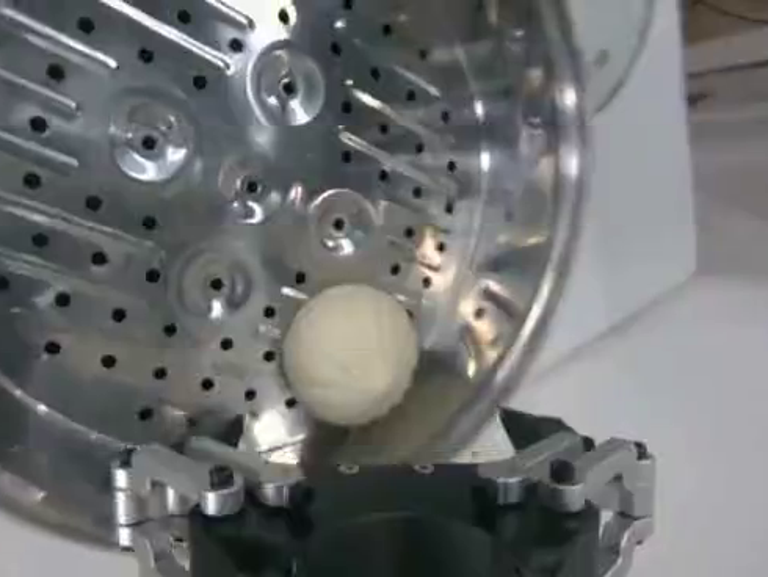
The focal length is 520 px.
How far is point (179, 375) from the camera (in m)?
0.264
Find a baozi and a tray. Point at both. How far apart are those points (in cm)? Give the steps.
Baozi: pixel (350, 353), depth ≈ 26.5 cm
Tray: pixel (126, 173), depth ≈ 23.4 cm
Gap in the image plane ≈ 13.2 cm
Depth gap = 26.5 - 23.4 = 3.1 cm
Distance = √(gap in the image plane² + depth gap²) = √(13.2² + 3.1²) = 13.6 cm
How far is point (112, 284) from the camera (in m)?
0.242
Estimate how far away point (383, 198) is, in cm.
28.7
